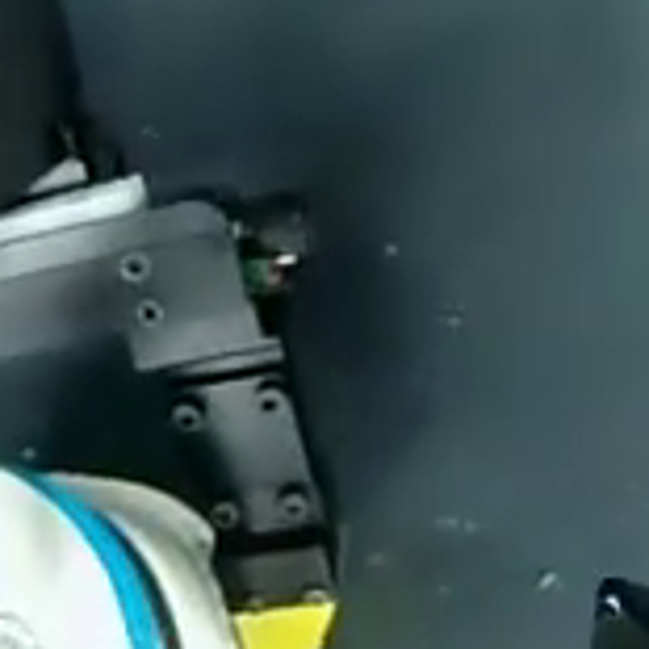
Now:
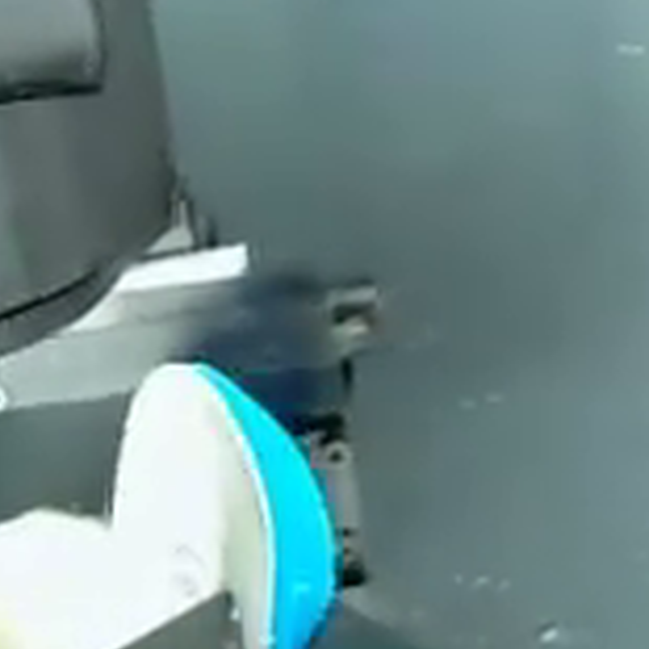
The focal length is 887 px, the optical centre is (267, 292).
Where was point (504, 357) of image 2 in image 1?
[483, 266]
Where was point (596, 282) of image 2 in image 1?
[587, 175]
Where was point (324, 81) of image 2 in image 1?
out of view
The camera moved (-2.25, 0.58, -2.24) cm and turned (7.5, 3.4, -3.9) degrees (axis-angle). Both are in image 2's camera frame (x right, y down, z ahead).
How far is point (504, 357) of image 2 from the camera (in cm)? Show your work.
In image 1: (483, 266)
Lens distortion: too large to triangulate
Depth ~ 20.6 cm
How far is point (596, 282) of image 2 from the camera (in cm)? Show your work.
In image 1: (587, 175)
Lens distortion: too large to triangulate
Depth ~ 20.9 cm
